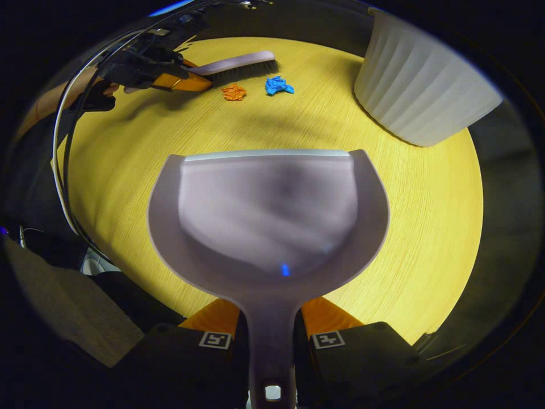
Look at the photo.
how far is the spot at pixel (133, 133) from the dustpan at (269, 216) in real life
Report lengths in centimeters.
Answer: I'd say 28.8 cm.
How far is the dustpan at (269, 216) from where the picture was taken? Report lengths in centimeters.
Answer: 17.2 cm, roughly.
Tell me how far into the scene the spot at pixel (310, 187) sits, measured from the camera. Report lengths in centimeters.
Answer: Around 17.6 cm.
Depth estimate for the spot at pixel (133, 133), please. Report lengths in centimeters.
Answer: It's about 22.4 cm away.
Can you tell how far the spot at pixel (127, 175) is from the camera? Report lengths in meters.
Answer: 0.204 m.
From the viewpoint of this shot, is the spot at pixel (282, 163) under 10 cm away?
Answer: No
